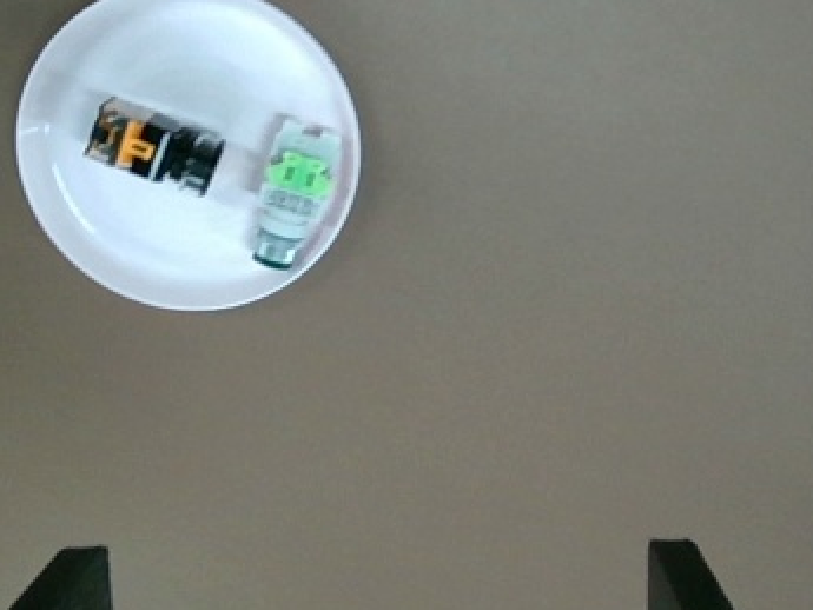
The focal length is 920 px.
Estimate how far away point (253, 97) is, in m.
0.51
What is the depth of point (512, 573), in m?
0.62
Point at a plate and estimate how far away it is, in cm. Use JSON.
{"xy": [201, 52], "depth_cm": 49.5}
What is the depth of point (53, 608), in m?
0.13
